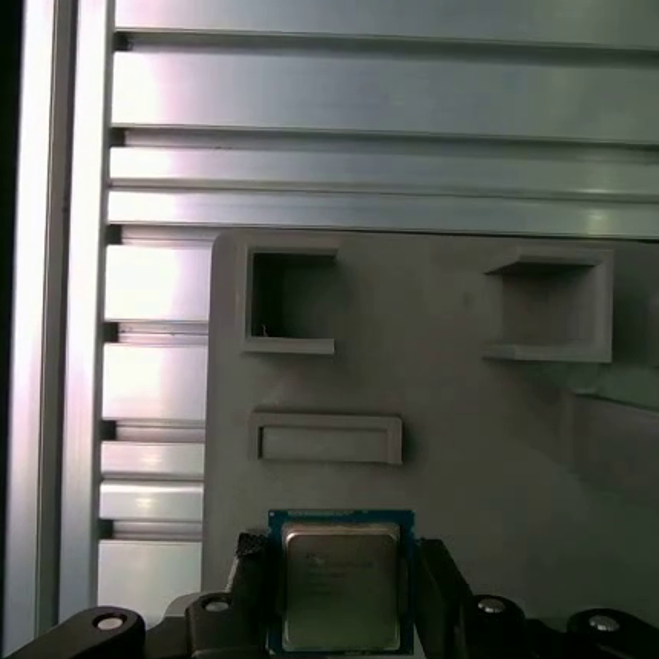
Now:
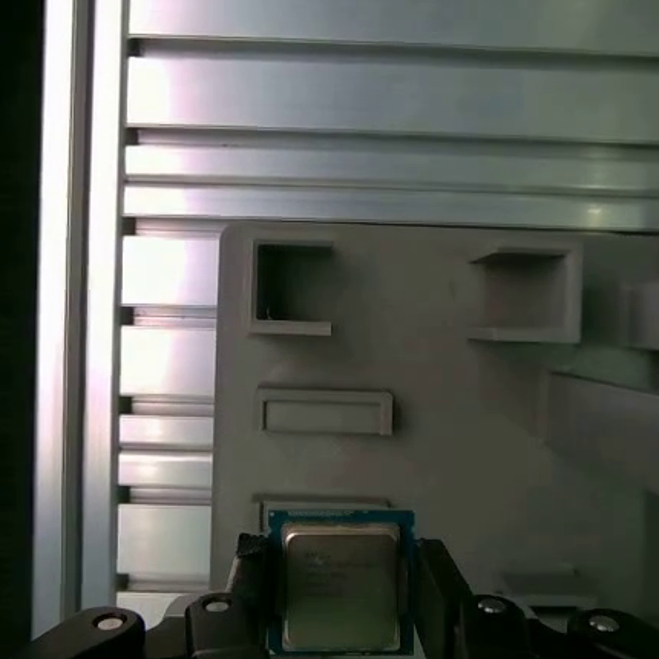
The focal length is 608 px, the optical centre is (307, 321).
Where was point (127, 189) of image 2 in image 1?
[112, 194]
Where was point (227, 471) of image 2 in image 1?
[219, 503]
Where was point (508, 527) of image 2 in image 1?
[529, 566]
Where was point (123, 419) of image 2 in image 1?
[105, 445]
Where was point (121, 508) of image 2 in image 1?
[102, 543]
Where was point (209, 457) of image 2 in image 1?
[200, 488]
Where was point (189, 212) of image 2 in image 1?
[178, 219]
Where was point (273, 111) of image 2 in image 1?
[270, 110]
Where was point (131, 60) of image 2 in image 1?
[116, 55]
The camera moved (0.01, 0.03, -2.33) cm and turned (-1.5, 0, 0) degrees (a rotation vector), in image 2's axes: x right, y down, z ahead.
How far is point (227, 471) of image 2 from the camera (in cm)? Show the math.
Same point in image 1: (219, 503)
Lens distortion: small
Without the rotation = (219, 503) rotated by (1.5, 0, 0) degrees = (220, 486)
Shift in y = 486 - 471 = 15 px
Pixels from centre = 486 - 321 = 165 px
Depth = (focal length * move down - pixels from centre * move ahead) / shift = (608 * 0.03 - 165 * (-2.33)) / 15 = (18.24 - (-384.45)) / 15 = 402.69 / 15 = 26.8 cm
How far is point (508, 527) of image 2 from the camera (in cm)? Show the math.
Same point in image 1: (529, 566)
Lens distortion: small
Without the rotation = (529, 566) rotated by (1.5, 0, 0) degrees = (527, 548)
Shift in y = 548 - 527 = 21 px
Pixels from centre = 548 - 321 = 227 px
Depth = (focal length * move down - pixels from centre * move ahead) / shift = (608 * 0.03 - 227 * (-2.33)) / 21 = (18.24 - (-528.91)) / 21 = 547.15 / 21 = 26.1 cm
